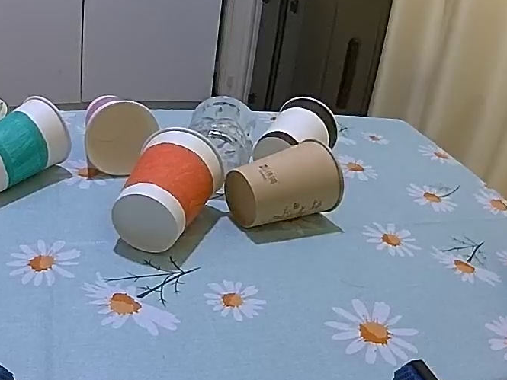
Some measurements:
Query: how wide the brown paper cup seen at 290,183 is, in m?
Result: 0.058 meters.
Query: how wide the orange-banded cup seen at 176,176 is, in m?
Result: 0.062 meters.
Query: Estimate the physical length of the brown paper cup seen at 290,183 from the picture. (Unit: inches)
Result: 4.1 inches.
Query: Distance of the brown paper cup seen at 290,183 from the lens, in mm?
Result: 388 millimeters.
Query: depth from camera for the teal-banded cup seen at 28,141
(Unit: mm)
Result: 403 millimeters.
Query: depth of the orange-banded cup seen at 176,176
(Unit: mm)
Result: 356 millimeters.
